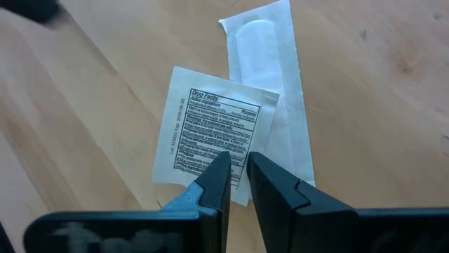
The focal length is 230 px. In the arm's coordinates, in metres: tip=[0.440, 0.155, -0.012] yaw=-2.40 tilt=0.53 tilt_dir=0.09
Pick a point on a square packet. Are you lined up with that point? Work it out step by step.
Square packet: pixel (213, 135)
Where the gripper would land: (245, 163)
Gap right in the image ≈ -0.013 m
Gap up in the image ≈ 0.014 m
Image right, in the arm's axes = (cos(yaw), sin(yaw)) = (cos(-2.40), sin(-2.40)) = (-0.737, -0.675)
Image up, in the arm's axes = (-sin(yaw), cos(yaw)) = (0.675, -0.737)
Move = gap right * image right + gap up * image up = -0.013 * (-0.737, -0.675) + 0.014 * (0.675, -0.737) = (0.019, -0.002) m
Target = tip + move = (0.440, 0.155) + (0.019, -0.002) = (0.459, 0.153) m
Length of the move = sqrt(0.019^2 + (-0.002)^2) = 0.019 m
Lined up (within 0.02 m)? 0.019 < 0.02, so yes
